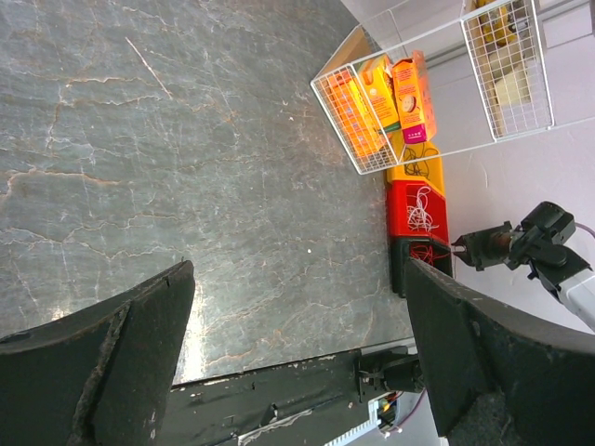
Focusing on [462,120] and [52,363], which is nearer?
[52,363]

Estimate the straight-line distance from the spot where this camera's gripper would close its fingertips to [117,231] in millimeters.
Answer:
235

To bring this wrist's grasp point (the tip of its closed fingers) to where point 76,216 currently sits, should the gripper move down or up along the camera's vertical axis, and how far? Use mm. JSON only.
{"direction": "up", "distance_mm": 25}

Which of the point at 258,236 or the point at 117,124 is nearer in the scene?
the point at 117,124

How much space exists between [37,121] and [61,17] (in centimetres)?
10.1

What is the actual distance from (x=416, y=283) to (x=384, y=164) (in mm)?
572

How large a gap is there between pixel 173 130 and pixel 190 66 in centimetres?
8.8

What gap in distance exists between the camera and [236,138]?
0.455 m

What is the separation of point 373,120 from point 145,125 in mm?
404

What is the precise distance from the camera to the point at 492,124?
0.556 m

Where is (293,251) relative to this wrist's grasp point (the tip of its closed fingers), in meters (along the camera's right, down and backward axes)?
(-0.011, 0.019, -0.358)

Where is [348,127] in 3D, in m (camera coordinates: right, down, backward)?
(0.080, -0.172, -0.652)

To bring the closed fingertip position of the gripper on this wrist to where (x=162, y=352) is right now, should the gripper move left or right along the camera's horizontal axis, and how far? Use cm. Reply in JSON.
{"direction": "left", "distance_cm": 4.3}

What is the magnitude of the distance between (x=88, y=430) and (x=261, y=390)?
0.373m

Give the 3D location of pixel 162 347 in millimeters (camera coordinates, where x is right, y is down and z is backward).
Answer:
(-45, 40, -116)

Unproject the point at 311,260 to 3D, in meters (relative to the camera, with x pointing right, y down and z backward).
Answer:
(0.013, 0.054, -0.538)

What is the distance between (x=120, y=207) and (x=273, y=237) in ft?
0.666

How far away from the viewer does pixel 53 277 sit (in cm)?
27.5

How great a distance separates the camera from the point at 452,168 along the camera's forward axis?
941 mm

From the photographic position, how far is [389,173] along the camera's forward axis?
0.787m

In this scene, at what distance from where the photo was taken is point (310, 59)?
627 mm

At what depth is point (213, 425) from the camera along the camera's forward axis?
1.190 ft

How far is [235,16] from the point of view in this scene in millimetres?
489

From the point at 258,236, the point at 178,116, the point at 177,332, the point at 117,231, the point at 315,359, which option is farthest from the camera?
the point at 315,359

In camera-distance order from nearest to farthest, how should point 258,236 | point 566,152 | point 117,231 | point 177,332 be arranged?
1. point 177,332
2. point 117,231
3. point 258,236
4. point 566,152

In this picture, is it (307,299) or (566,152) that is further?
(566,152)

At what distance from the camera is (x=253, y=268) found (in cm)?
44.3
